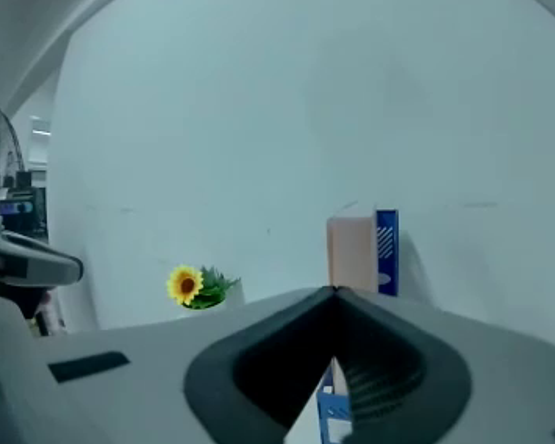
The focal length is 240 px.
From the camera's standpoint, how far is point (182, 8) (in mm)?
637

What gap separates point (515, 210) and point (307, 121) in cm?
49.9

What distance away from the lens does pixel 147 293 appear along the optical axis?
80.8cm

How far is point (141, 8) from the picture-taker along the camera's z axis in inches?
29.38

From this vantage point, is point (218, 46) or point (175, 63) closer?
point (218, 46)

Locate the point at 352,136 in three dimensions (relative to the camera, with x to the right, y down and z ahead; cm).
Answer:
(15.6, -17.9, 45.8)

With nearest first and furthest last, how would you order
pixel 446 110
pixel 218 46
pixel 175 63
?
pixel 446 110 → pixel 218 46 → pixel 175 63

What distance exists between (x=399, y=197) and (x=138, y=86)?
0.939 metres

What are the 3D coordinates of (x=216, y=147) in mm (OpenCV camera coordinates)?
(-167, -191, 614)

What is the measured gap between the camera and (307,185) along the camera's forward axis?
517 mm

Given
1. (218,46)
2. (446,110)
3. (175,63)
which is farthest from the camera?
(175,63)

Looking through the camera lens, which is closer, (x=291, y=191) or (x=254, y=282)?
(x=291, y=191)

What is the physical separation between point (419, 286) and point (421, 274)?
0.092 feet

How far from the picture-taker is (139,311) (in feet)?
2.782

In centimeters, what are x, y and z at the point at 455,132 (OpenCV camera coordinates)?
(35.4, -17.2, 36.1)

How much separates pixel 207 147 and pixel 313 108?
1.017 feet

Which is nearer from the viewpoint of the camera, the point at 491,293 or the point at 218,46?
the point at 491,293

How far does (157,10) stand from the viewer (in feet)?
2.287

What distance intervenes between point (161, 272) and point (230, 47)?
2.320 ft

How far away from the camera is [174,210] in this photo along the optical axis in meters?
0.702

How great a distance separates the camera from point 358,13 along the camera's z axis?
15.95 inches

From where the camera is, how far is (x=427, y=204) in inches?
16.15

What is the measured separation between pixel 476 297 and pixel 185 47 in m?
1.055
